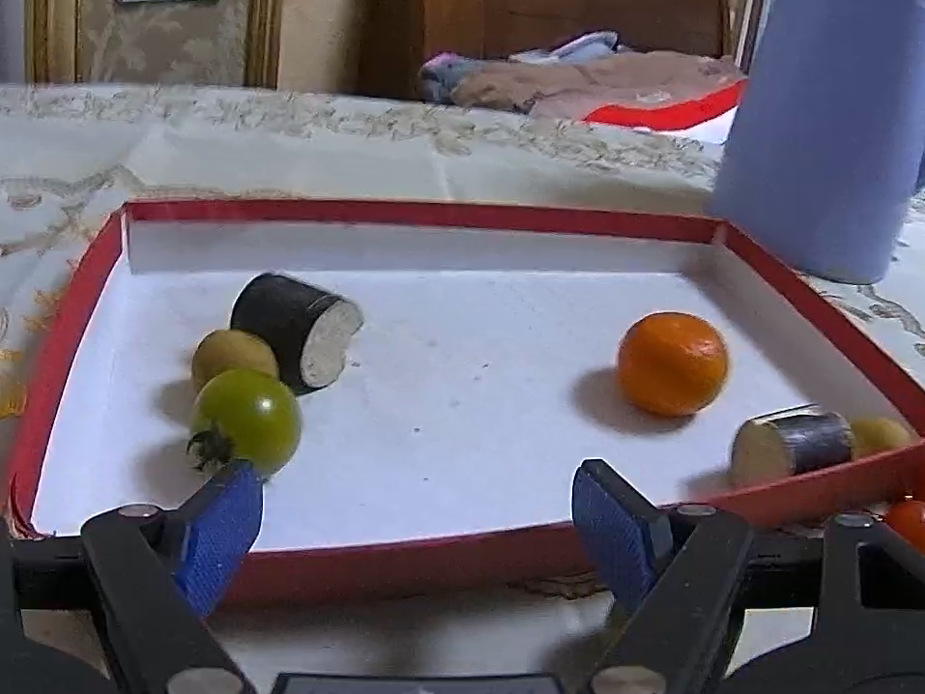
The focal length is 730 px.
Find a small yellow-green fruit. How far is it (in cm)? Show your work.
Pixel: (232, 353)
Opposite edges: (190, 364), (270, 349)
Size in pixels = sqrt((270 - 190)**2 + (364 - 349)**2) = 81 px
Physical size ~ 2.8 cm
Distance = focal length * physical size / size in pixels = 730 * 2.8 / 81 = 25.2 cm
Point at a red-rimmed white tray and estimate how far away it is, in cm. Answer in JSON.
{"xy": [270, 215], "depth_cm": 32.1}
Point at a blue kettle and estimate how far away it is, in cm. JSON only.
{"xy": [840, 101], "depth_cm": 40.2}
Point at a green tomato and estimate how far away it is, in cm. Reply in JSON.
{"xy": [248, 420], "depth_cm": 20.0}
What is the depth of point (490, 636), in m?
0.177
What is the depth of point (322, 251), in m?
0.333
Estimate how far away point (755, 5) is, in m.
3.155
